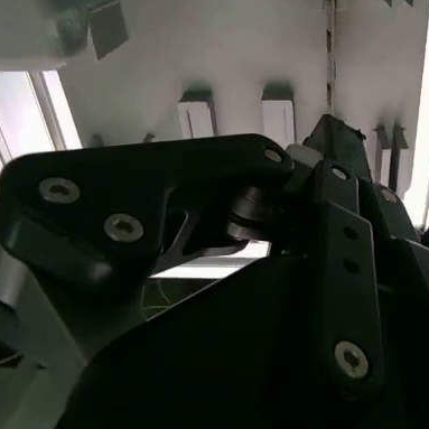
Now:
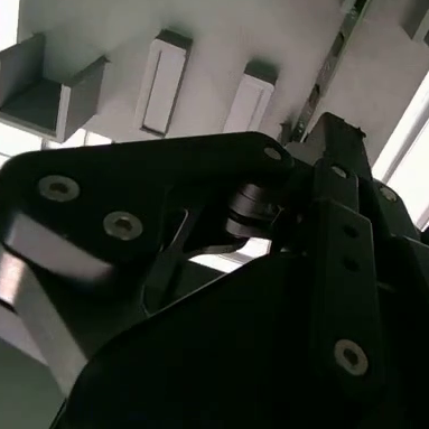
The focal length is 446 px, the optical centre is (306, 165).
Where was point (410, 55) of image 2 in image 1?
[403, 19]
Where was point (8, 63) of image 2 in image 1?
hidden
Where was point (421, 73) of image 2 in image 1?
[422, 31]
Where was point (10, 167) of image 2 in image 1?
on the gripper
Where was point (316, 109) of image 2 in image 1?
[339, 105]
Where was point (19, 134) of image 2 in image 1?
hidden
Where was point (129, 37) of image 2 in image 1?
[161, 109]
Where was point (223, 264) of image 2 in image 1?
hidden
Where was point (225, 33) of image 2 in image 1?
[234, 72]
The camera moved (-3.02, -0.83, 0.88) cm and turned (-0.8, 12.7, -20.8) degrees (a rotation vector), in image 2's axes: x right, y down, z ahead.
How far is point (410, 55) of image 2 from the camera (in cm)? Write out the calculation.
Same point in image 1: (403, 19)
Lens distortion: small
Without the rotation = (403, 19) rotated by (0.8, -12.7, 20.8) degrees = (350, 43)
Parallax in x = 350 - 410 = -60 px
Pixels from centre = 350 - 306 = 44 px
Depth = (focal length × move right - pixels from centre × move ahead) / parallax = (446 × (-3.02) - 44 × 0.88) / (-60) = (-1346.92 - 38.72) / (-60) = -1385.64 / (-60) = 23.1 cm
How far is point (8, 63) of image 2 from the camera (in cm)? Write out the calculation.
Same point in image 1: hidden, so can't triangulate
Depth by eye ≈ 20.8 cm
